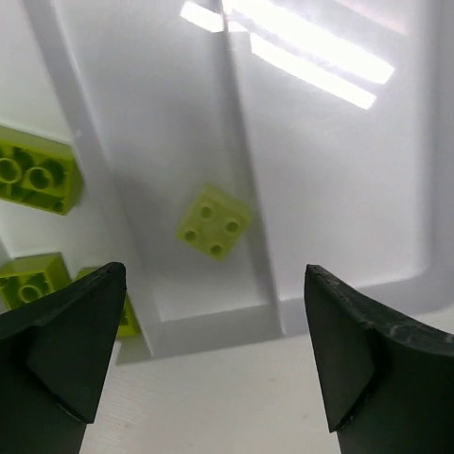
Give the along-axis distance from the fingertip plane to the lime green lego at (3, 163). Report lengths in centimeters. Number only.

6.2

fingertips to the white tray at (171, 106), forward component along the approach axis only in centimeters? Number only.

9.1

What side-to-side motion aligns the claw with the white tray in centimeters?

left 2.4

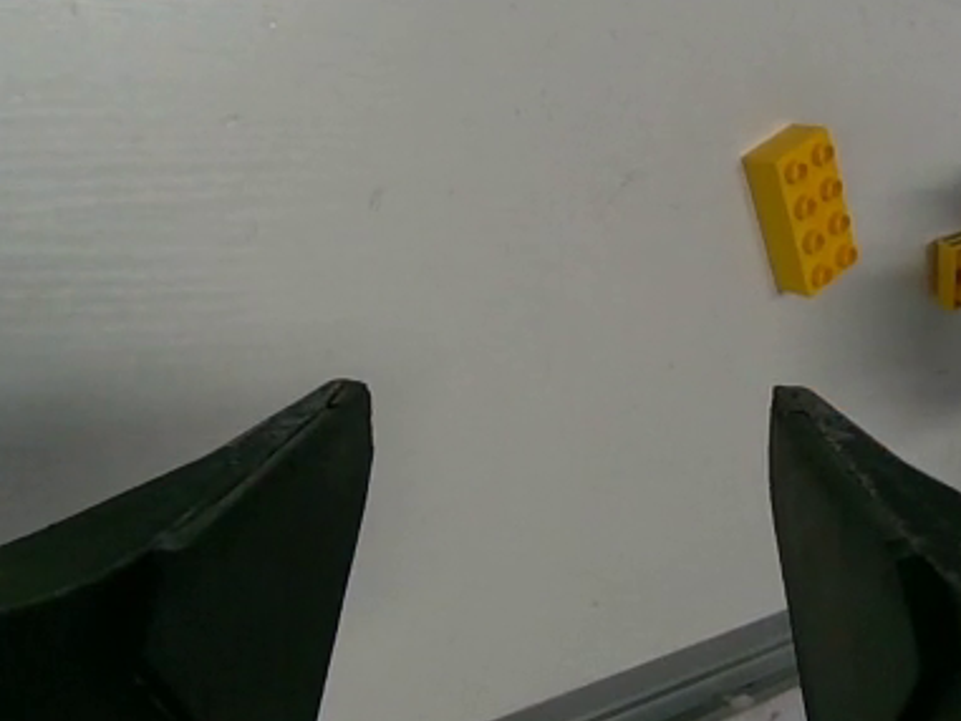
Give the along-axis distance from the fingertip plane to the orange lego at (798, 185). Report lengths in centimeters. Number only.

20.2

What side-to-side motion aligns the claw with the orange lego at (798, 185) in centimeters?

right 8.2

